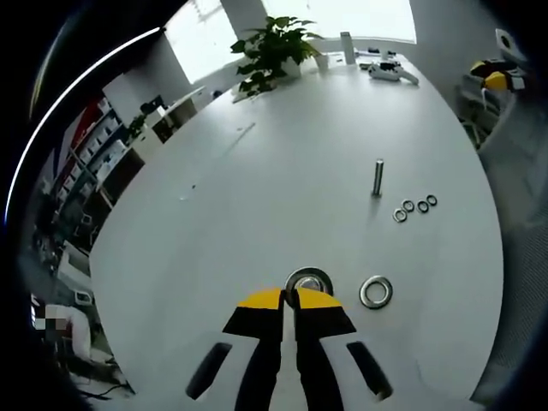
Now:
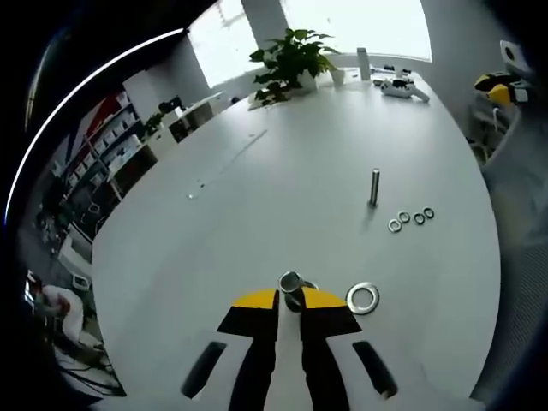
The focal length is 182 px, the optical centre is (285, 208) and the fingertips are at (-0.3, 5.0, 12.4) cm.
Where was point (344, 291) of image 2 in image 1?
[357, 285]
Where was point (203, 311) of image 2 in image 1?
[208, 312]
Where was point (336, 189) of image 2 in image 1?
[336, 180]
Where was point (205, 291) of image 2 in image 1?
[208, 295]
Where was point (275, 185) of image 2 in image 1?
[271, 180]
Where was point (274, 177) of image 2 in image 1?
[269, 172]
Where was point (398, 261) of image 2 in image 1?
[406, 252]
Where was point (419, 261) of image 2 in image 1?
[427, 250]
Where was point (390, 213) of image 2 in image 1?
[395, 202]
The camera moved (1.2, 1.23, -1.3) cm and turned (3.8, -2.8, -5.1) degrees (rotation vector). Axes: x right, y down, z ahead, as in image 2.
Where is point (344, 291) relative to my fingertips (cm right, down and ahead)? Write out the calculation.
Same point in image 1: (357, 285)
Lens distortion: too large to triangulate
Depth ≈ 17.3 cm
Right of the camera ≈ 6.3 cm
Down from the camera ≈ 8.9 cm
Offset = (right, down, depth) − fingertips = (6.3, 8.9, 17.3) − (-0.3, 5.0, 12.4) = (6.6, 3.9, 4.9) cm
Between the fingers? no
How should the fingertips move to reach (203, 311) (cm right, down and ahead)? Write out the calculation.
Same point in image 1: (208, 312)
Lens distortion: too large to triangulate
Depth ≈ 19.3 cm
Right of the camera ≈ -10.9 cm
Down from the camera ≈ 13.6 cm
Offset = (right, down, depth) − fingertips = (-10.9, 13.6, 19.3) − (-0.3, 5.0, 12.4) = (-10.6, 8.6, 6.9) cm
Between the fingers? no
